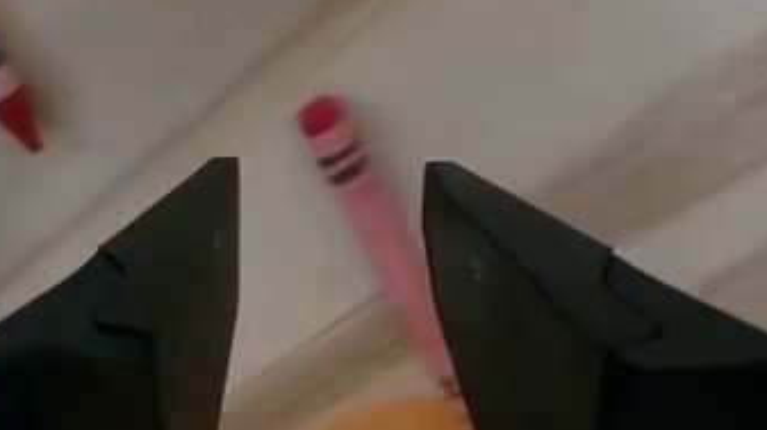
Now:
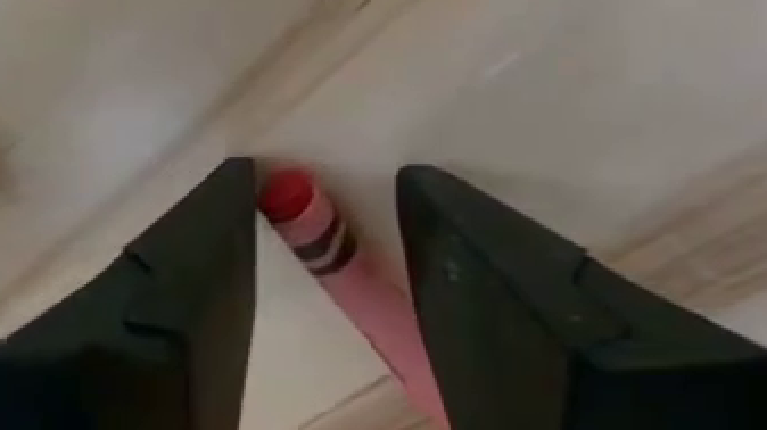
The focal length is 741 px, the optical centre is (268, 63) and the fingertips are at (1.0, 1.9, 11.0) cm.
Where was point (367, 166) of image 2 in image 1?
[383, 102]
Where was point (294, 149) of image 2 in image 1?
[323, 87]
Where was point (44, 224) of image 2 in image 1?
[102, 168]
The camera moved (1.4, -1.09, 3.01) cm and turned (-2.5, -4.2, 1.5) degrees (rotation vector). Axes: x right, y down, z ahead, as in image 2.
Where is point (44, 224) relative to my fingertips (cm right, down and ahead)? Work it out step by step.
Same point in image 1: (102, 168)
Lens distortion: small
With the camera's turn undone = (102, 168) rotated by (2.5, 4.2, -1.5) degrees = (161, 138)
Disparity in x = 161 − 44 = 117 px
Pixels from centre = 161 − 268 = -107 px
Depth = (focal length × move right − pixels from centre × move ahead) ÷ disparity = (741 × 1.4 − (-107) × 3.01) ÷ 117 = (1037.4 − (-322.07)) ÷ 117 = 1359.47 ÷ 117 = 11.6 cm
Right of the camera = (x − centre x) × depth ÷ focal length = (44 − 268) × 11.6 ÷ 741 = -3.5 cm
Down from the camera = (y − centre y) × depth ÷ focal length = (224 − 63) × 11.6 ÷ 741 = 2.5 cm
From the fingertips = (right, down, depth) − fingertips = (-3.5, 2.5, 11.6) − (1.0, 1.9, 11.0) = (-4.5, 0.6, 0.6) cm
Between the fingers? maybe
